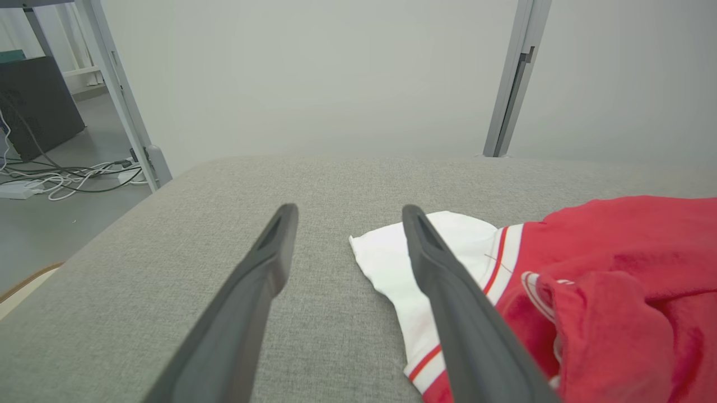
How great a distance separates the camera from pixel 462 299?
66 mm

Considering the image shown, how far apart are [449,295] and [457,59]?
26.99 inches

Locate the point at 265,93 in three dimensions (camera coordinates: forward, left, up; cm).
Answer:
(73.2, 25.1, 26.2)

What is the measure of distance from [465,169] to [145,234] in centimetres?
40.8

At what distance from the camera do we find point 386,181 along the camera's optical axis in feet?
1.207

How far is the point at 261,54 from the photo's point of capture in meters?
0.678

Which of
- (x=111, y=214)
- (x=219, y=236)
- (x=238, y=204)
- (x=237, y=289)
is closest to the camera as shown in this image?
(x=237, y=289)

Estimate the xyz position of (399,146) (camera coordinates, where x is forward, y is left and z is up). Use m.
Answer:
(0.763, -0.111, 0.125)

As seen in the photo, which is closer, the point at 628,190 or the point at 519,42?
the point at 628,190

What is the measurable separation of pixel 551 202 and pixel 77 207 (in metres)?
1.529

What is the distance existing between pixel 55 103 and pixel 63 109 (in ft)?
0.205

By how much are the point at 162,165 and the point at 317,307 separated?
97.2 centimetres

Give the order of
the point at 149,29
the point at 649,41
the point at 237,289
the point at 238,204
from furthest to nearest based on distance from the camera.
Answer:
the point at 149,29 > the point at 649,41 > the point at 238,204 > the point at 237,289

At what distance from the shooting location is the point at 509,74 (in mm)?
641

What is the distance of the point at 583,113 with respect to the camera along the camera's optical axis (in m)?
0.671

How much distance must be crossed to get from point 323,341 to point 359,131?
0.630 m

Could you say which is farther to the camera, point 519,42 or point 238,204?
point 519,42

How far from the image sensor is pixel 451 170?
0.392 meters

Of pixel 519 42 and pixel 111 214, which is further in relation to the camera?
pixel 111 214

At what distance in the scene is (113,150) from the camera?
1.466m

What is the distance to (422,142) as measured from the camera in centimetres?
75.0

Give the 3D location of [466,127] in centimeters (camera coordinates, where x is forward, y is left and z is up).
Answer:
(71.7, -28.1, 16.6)

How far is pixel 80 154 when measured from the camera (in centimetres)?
147.8
